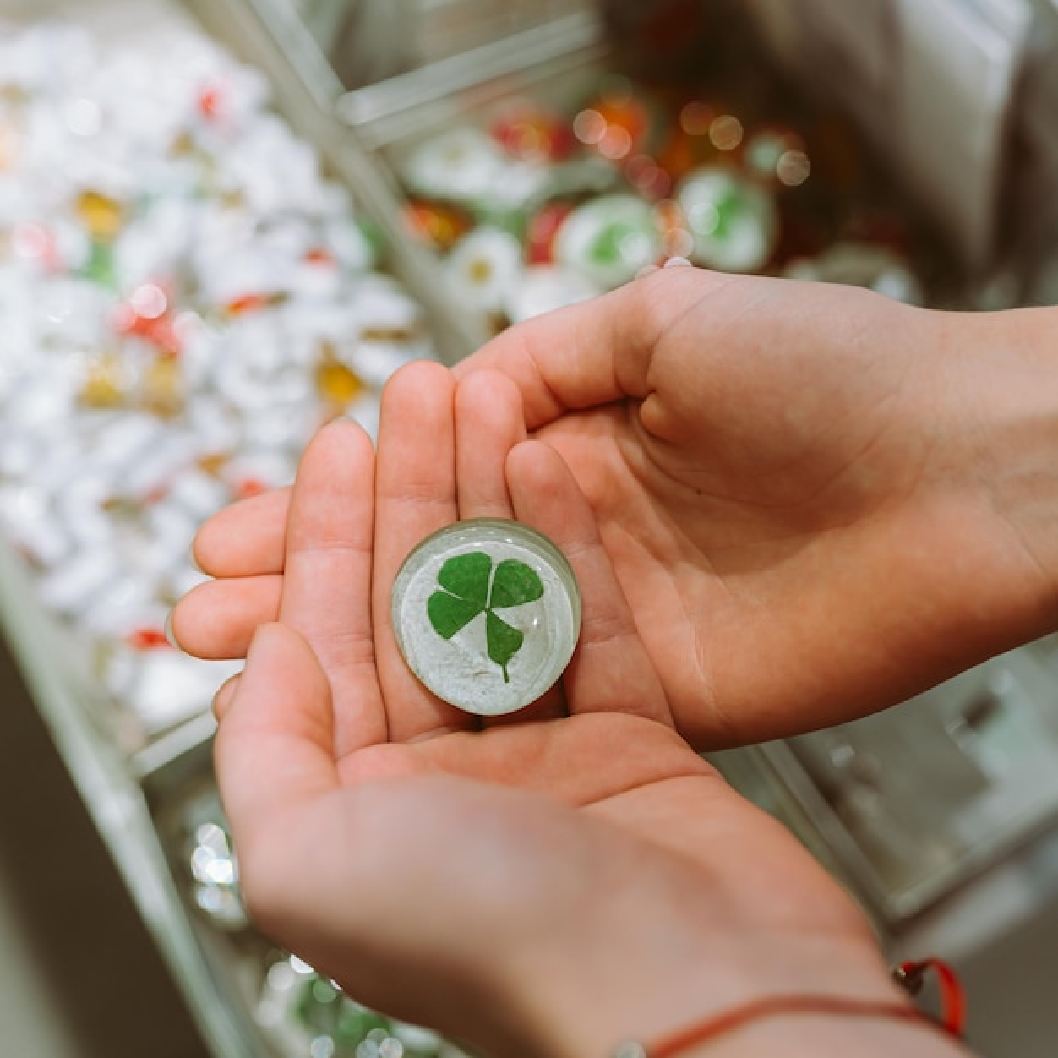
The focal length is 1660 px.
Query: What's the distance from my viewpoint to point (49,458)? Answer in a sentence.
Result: Seen from the camera, point (49,458) lies at a depth of 15.5 in.
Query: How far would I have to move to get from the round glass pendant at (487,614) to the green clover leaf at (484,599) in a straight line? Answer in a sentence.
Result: Measured point to point, the round glass pendant at (487,614) and the green clover leaf at (484,599) are 0.1 in apart.
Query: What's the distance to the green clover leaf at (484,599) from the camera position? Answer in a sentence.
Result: The z-distance from the camera to the green clover leaf at (484,599) is 11.7 in.
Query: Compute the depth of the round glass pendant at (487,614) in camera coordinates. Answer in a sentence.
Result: The z-distance from the camera to the round glass pendant at (487,614) is 11.7 in.
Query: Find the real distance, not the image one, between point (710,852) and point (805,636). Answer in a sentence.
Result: The actual distance between point (710,852) and point (805,636) is close to 2.0 in.
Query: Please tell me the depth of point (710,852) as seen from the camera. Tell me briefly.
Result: Measured from the camera, point (710,852) is 10.1 in away.
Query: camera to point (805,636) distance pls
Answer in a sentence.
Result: By my estimate, point (805,636) is 11.5 in from the camera.
